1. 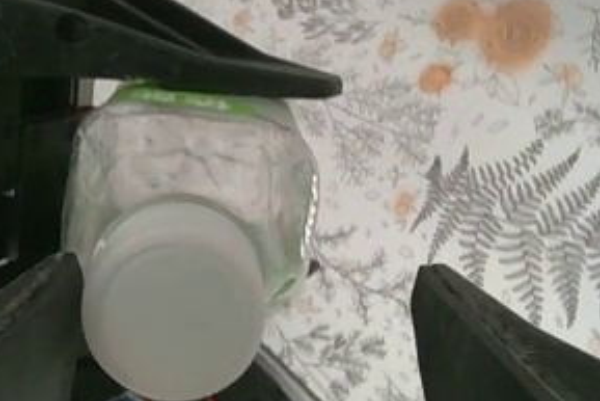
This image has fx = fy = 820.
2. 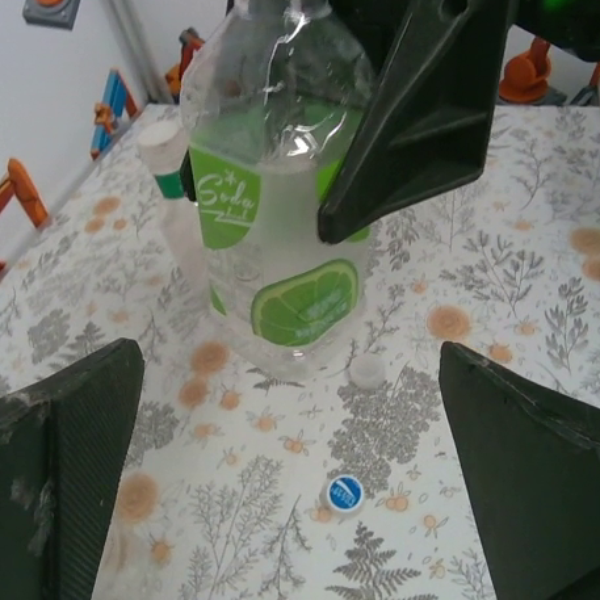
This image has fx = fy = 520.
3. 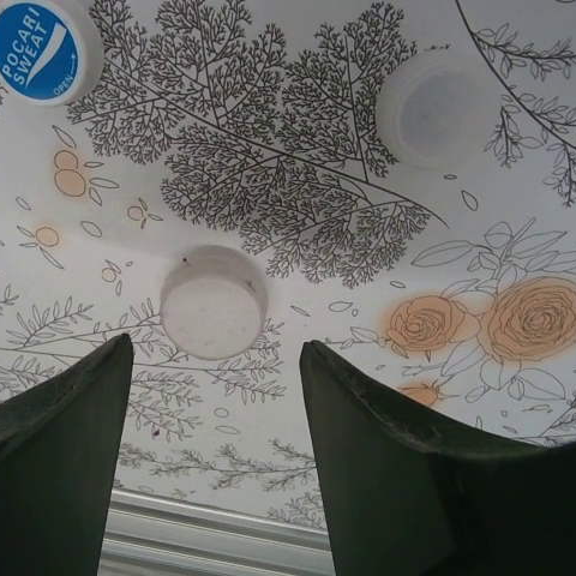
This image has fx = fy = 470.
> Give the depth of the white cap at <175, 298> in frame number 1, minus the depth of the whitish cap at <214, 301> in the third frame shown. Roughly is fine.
-32 millimeters
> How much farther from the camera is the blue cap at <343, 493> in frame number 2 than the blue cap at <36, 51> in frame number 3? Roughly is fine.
267 millimeters
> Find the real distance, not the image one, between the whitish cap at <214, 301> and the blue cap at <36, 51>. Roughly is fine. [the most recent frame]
96 millimeters
